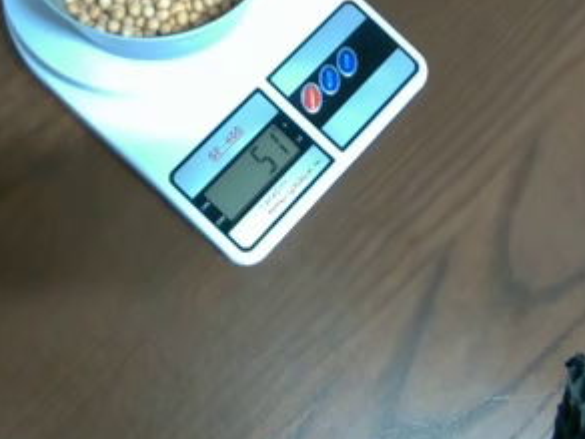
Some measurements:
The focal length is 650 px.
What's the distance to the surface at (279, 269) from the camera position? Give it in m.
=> 0.341 m
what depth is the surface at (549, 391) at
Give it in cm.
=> 34.2 cm
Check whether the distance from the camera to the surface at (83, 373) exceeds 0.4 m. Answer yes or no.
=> no
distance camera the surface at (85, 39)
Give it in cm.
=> 30.6 cm
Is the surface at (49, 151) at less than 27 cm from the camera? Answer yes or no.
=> no
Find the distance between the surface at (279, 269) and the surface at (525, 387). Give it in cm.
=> 13.8 cm
